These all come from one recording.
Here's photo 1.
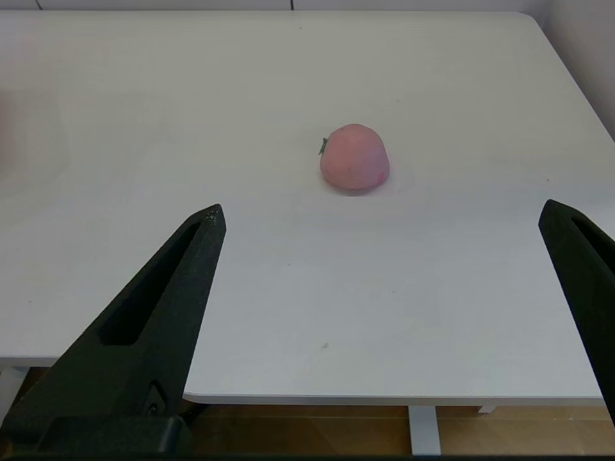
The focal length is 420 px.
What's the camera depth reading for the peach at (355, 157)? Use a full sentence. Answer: Looking through the camera, the peach at (355, 157) is about 385 millimetres away.
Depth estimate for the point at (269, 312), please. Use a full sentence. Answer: From the lens, the point at (269, 312) is about 331 millimetres away.
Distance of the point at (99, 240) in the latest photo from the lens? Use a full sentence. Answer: From the lens, the point at (99, 240) in the latest photo is about 394 millimetres away.
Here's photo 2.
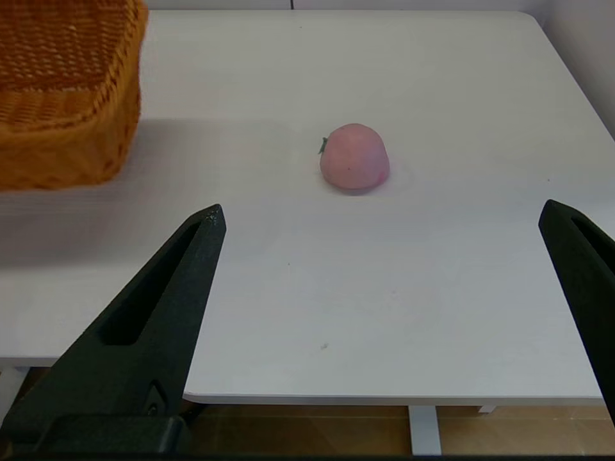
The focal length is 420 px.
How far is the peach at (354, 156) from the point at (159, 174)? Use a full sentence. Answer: The segment joining the peach at (354, 156) and the point at (159, 174) has a length of 207 millimetres.
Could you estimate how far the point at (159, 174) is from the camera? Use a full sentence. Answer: The point at (159, 174) lies at roughly 447 millimetres from the camera.
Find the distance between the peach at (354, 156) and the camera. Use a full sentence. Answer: In camera coordinates, the peach at (354, 156) has a depth of 385 millimetres.
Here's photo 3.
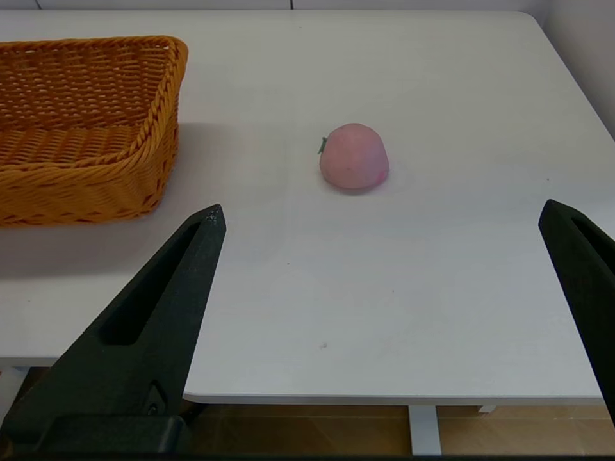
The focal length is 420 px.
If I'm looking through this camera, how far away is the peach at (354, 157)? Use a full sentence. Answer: In camera coordinates, the peach at (354, 157) has a depth of 385 millimetres.
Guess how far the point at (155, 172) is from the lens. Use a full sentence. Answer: From the lens, the point at (155, 172) is about 372 millimetres away.
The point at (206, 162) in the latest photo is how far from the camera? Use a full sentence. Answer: The distance from the camera to the point at (206, 162) in the latest photo is 454 millimetres.
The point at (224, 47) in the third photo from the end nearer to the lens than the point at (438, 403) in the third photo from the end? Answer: nope
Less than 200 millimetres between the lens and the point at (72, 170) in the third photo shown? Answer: nope
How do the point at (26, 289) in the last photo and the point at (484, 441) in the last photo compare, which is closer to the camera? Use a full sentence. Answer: Between the point at (26, 289) in the last photo and the point at (484, 441) in the last photo, the lens is nearest to the point at (26, 289) in the last photo.
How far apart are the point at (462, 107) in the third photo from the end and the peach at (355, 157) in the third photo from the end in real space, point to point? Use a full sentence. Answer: The peach at (355, 157) in the third photo from the end lies at a distance from the point at (462, 107) in the third photo from the end of about 194 millimetres.
